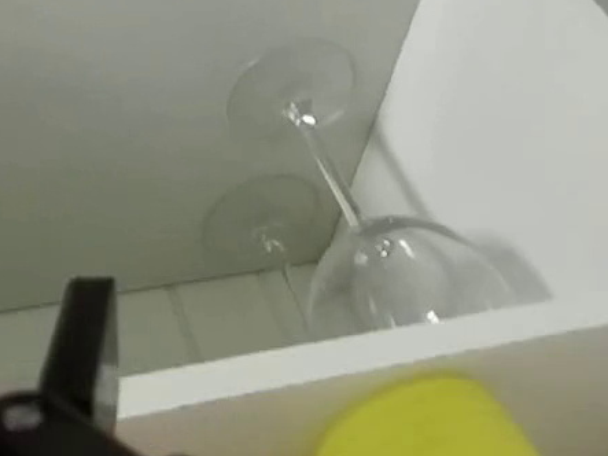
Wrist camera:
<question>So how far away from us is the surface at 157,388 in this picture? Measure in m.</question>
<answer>0.259 meters</answer>
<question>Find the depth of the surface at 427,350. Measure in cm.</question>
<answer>29.0 centimeters</answer>
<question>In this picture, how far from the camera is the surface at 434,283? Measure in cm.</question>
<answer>46.9 centimeters</answer>
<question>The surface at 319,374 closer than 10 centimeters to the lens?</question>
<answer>no</answer>
